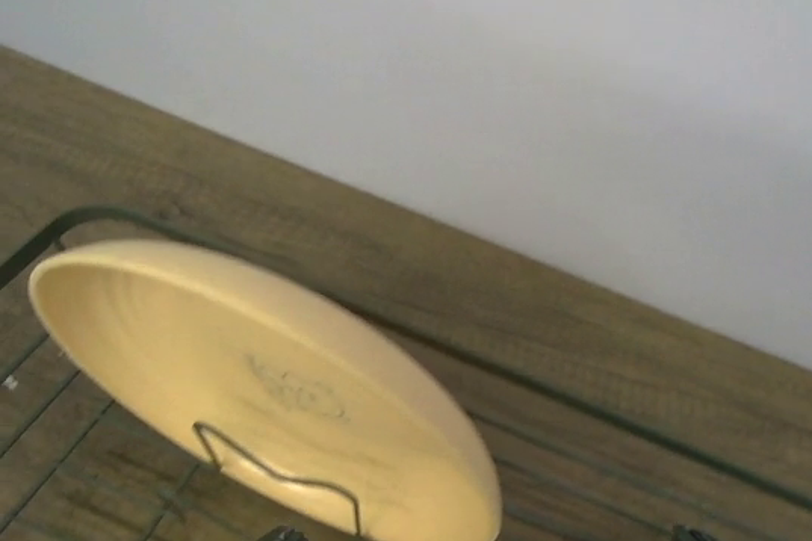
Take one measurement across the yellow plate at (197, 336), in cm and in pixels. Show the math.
True size ≈ 16.7 cm
Opposite edges: (51, 258), (499, 514)
Size in the image = √((499 - 51)² + (514 - 258)²) = 516 px
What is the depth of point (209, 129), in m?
0.465
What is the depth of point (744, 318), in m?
0.420
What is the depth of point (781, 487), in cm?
37.2
